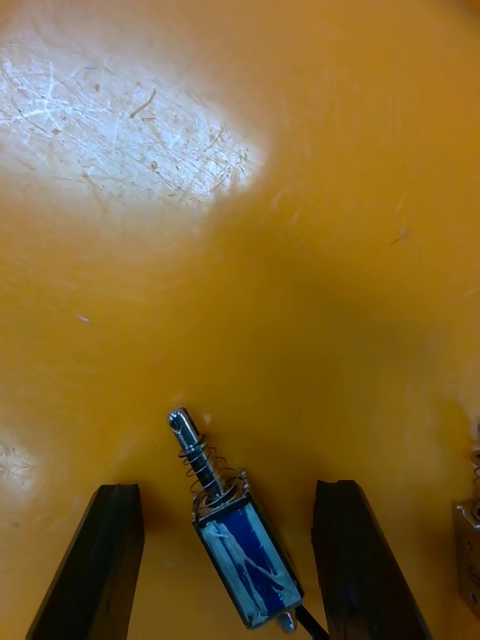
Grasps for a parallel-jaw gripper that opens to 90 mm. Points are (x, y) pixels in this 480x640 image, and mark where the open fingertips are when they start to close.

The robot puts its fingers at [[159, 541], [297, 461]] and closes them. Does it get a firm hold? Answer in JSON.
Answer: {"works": true}

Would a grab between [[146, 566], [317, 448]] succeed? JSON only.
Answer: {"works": true}

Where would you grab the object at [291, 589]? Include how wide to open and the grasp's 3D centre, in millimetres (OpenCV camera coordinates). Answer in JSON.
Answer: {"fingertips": [[161, 533], [296, 466]], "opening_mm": 39, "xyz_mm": [-1, 49, 100]}

